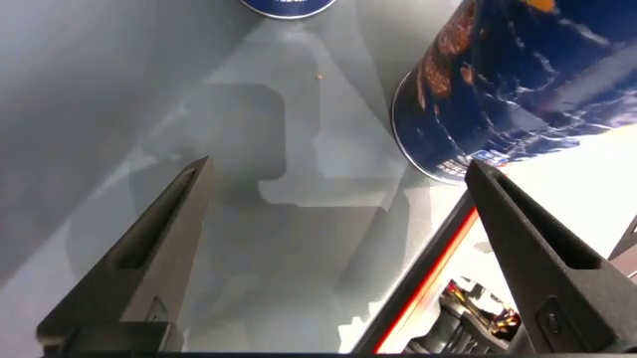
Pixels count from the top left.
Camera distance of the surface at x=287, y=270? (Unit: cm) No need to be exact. 15cm
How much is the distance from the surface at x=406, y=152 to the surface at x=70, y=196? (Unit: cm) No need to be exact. 16cm
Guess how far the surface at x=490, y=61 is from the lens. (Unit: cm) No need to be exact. 10cm
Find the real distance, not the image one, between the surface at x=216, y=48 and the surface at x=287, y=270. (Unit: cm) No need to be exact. 12cm
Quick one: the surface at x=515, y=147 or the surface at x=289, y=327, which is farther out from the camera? the surface at x=289, y=327
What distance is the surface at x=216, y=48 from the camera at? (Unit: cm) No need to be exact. 17cm
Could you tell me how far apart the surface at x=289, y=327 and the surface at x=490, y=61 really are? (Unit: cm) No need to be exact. 13cm
